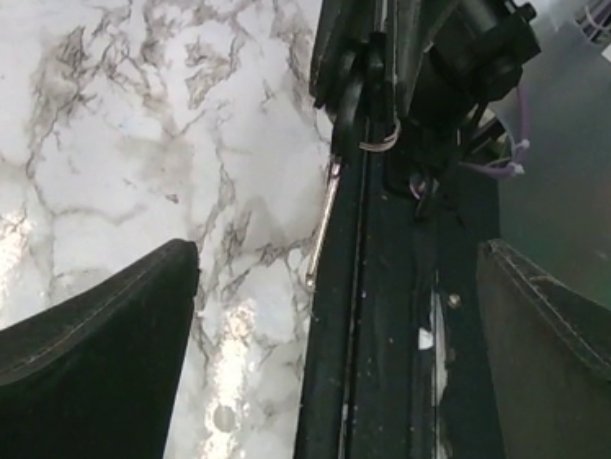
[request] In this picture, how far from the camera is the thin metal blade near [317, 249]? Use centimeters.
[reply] 45.7 centimetres
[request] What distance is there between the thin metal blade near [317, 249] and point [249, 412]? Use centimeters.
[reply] 12.1 centimetres
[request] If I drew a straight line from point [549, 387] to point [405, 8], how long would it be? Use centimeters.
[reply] 9.5 centimetres
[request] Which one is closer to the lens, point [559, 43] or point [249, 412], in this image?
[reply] Point [249, 412]
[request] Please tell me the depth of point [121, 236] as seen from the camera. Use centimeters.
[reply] 41.4 centimetres
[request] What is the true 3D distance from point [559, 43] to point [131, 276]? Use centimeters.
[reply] 74.2 centimetres
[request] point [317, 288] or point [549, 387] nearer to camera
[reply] Point [549, 387]
